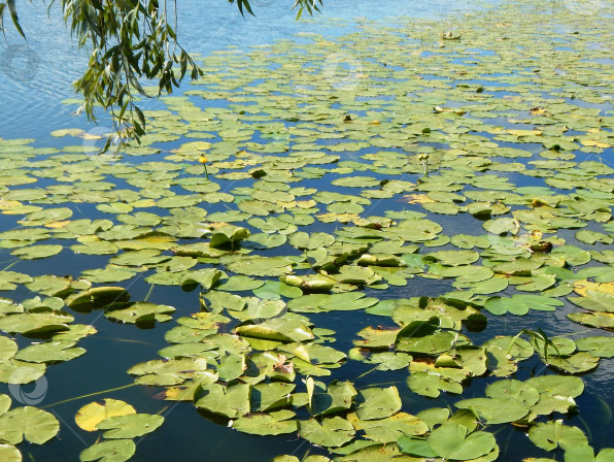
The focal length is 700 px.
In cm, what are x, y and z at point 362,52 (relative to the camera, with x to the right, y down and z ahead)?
(61, -197, 770)

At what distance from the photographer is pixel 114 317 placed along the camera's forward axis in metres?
2.43

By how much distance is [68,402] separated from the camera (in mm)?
2011

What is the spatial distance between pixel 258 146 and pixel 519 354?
2488mm

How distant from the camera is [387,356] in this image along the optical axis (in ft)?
7.32

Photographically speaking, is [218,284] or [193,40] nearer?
[218,284]

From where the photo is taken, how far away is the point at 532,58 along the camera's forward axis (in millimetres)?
7446

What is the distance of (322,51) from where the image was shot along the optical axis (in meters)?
7.69

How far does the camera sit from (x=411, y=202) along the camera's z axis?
138 inches

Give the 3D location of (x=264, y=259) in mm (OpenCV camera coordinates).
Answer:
(-174, 116, 2840)

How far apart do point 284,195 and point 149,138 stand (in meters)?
1.38

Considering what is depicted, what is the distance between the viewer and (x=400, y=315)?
7.97ft

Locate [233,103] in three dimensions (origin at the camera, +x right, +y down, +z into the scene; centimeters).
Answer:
(-57, -98, 542)

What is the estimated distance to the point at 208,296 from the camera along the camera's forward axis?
100 inches

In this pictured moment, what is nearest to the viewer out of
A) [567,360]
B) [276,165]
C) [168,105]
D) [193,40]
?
[567,360]

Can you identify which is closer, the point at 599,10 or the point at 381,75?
the point at 381,75

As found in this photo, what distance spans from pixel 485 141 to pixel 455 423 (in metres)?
2.93

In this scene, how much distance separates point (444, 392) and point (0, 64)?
5.78m

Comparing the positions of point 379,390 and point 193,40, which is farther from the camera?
point 193,40

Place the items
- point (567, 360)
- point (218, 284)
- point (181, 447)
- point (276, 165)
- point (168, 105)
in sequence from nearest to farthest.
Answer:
point (181, 447), point (567, 360), point (218, 284), point (276, 165), point (168, 105)

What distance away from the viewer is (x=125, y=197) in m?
3.47

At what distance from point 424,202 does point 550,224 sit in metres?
0.61

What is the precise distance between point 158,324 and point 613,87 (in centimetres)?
514
